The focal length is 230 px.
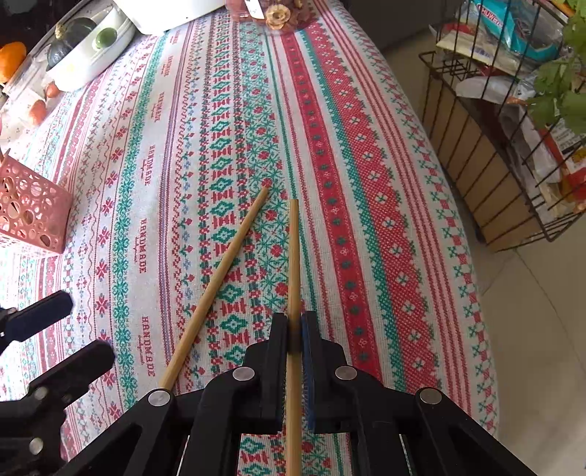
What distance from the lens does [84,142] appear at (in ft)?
0.777

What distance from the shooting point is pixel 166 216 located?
18.0cm

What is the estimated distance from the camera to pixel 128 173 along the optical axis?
0.202 meters

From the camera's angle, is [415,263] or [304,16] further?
[304,16]

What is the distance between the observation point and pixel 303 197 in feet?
0.525

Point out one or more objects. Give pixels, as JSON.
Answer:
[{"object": "black wire rack", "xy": [513, 147]}]

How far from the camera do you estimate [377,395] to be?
0.228 ft

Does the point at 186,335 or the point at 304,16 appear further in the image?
the point at 304,16

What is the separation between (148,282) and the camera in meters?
0.169

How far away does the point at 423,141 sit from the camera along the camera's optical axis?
0.159 metres

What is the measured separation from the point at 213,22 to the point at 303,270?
334mm

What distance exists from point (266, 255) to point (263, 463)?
0.126m

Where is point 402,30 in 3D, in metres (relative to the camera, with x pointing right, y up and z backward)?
(0.278, 0.555, -0.483)

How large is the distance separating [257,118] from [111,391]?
24.3 cm

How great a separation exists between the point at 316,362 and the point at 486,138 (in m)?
0.344

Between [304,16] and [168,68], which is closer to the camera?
[304,16]

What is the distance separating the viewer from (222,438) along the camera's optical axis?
56 mm

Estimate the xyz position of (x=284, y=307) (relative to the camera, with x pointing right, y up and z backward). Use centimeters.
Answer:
(-0.5, -3.4, -14.5)
